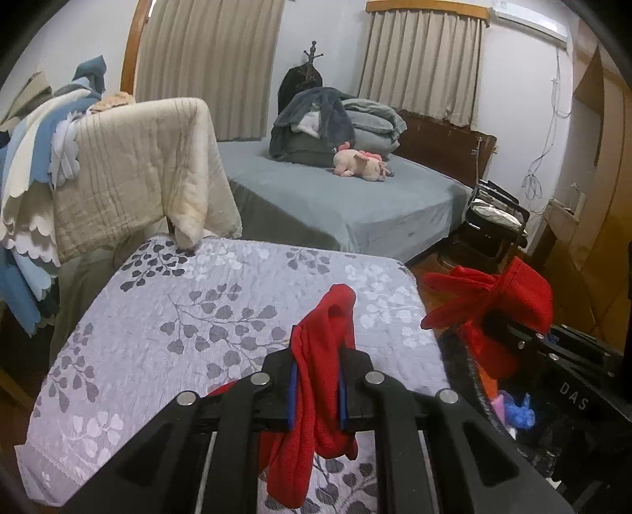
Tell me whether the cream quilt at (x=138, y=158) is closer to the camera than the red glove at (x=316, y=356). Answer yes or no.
no

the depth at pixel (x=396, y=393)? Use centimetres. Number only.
6.9

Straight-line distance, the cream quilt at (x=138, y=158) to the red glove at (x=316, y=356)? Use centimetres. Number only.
48.8

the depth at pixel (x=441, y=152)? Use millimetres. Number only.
1990

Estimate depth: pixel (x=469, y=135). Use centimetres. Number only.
172.2

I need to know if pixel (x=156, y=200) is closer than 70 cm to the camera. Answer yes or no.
yes

